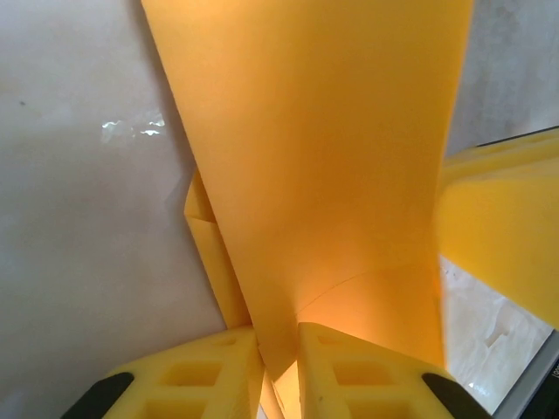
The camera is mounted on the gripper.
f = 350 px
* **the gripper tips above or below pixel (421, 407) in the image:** Above.
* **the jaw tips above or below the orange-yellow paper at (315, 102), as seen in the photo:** Below.
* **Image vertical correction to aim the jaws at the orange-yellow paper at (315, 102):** Up.
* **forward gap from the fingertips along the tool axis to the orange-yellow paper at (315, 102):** 0.022 meters.
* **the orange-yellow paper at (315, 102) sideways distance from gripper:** Right by 0.010 meters.
